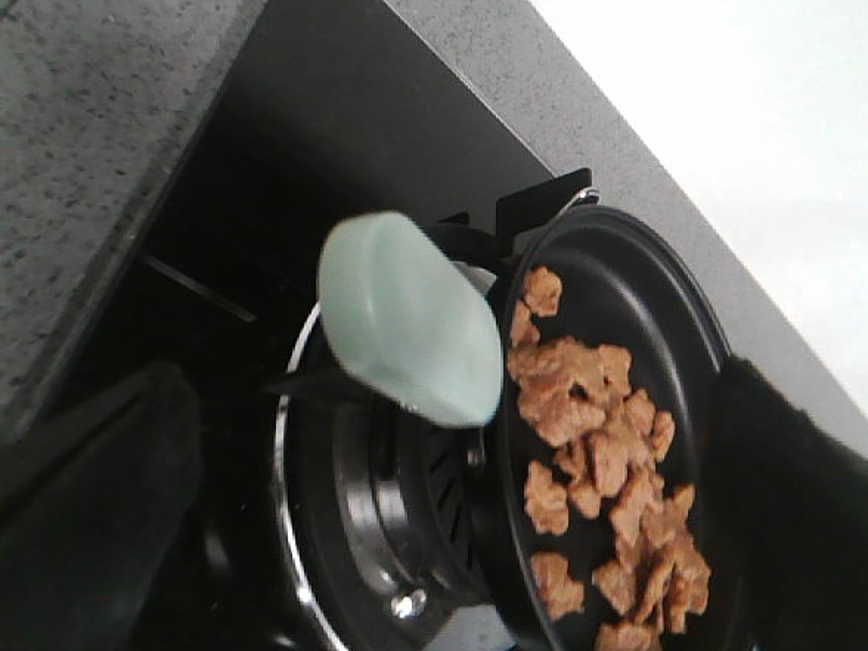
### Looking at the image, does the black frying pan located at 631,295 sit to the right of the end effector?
yes

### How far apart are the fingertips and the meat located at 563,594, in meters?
0.124 meters away.

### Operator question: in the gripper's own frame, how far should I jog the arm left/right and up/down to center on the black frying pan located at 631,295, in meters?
It's 0.067 meters to the right and 0.042 meters down in the gripper's frame.

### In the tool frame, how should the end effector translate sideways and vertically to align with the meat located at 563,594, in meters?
Aligning the claw with the meat located at 563,594 in the gripper frame takes 0.028 meters to the right and 0.096 meters down.

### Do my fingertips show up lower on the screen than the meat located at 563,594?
No.

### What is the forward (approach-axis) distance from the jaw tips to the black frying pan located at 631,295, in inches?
7.0 inches more.

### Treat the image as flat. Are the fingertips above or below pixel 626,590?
In the image, the fingertips are above pixel 626,590.

